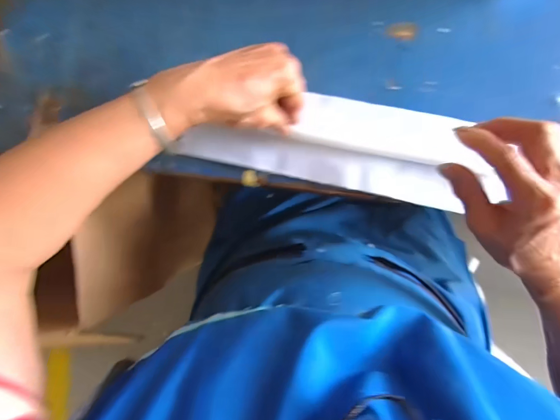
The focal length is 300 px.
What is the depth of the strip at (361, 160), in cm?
30.3
